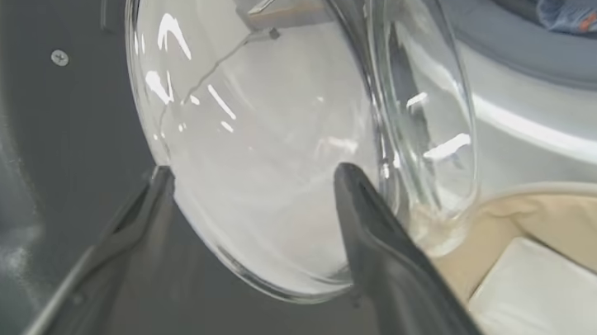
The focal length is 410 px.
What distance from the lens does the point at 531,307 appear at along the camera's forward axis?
0.51 meters

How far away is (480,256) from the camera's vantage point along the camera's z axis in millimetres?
551

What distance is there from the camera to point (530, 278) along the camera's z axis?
1.690ft

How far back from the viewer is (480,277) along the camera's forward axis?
0.55 m
